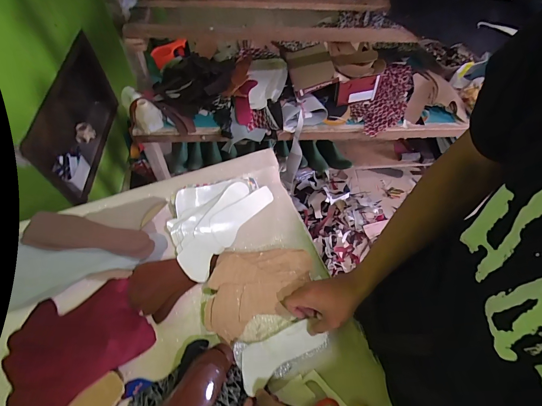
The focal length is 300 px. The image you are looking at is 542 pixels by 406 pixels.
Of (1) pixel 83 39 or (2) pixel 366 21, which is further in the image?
(1) pixel 83 39

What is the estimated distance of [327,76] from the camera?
0.990m

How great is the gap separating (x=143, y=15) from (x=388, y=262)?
2.957ft

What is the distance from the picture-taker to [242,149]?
1.290 meters

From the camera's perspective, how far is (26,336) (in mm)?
512

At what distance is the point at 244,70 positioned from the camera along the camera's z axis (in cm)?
93.4

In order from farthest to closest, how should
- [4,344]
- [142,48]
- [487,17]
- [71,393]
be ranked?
[487,17], [142,48], [4,344], [71,393]

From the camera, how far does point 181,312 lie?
56.0 cm

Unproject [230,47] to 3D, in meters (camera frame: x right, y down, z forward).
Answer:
(-0.144, -0.558, 1.065)

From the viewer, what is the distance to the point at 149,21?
851mm

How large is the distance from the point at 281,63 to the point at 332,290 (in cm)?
81.3

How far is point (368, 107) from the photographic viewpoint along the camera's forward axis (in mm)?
1020

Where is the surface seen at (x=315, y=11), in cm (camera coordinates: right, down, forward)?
(13.9, -60.4, 93.8)

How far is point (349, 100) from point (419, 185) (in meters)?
0.671

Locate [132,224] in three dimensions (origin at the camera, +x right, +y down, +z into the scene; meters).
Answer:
(-0.292, 0.045, 0.629)

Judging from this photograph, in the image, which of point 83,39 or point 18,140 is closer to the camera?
point 18,140

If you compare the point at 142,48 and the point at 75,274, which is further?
the point at 142,48

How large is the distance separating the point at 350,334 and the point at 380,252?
186 mm

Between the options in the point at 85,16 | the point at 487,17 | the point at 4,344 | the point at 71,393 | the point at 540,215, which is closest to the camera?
the point at 540,215

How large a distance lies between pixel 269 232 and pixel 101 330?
0.355m

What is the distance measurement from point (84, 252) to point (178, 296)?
0.202m

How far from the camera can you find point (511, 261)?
0.841ft

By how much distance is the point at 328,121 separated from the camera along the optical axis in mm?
1006
